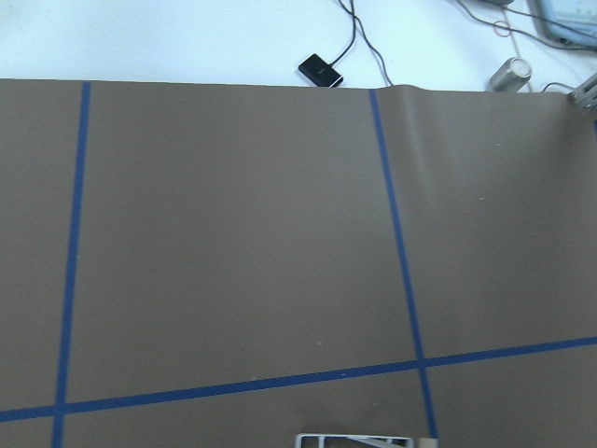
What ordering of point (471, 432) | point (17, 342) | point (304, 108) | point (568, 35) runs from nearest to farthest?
1. point (17, 342)
2. point (471, 432)
3. point (304, 108)
4. point (568, 35)

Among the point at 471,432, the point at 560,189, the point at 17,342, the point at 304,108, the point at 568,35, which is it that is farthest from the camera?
the point at 568,35

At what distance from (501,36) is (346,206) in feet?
1.953

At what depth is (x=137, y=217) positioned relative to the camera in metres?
0.510

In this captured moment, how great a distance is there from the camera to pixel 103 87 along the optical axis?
21.73 inches

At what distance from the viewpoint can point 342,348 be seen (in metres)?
0.514

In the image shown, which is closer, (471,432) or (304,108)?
(471,432)

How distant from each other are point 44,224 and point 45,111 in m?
0.146

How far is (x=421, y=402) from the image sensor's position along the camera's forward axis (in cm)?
51.3

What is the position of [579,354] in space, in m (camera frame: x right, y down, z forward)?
(0.381, 0.174, 0.583)

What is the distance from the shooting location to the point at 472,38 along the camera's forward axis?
0.869m

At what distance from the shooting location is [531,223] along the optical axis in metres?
0.636

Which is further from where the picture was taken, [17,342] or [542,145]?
[542,145]

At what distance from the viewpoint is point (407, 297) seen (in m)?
0.554

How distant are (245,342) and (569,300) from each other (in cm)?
45.7

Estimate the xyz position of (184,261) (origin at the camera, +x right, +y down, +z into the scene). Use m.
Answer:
(-0.133, 0.042, 0.505)

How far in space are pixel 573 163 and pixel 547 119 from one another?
0.083 meters

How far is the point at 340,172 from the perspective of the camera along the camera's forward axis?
1.942 feet

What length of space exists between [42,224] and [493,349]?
1.857 feet

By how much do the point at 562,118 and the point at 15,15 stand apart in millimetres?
880

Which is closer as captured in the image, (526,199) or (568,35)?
(526,199)

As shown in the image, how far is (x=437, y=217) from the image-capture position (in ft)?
1.979

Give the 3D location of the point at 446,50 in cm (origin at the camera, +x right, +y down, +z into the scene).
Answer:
(28.8, -34.1, 84.4)
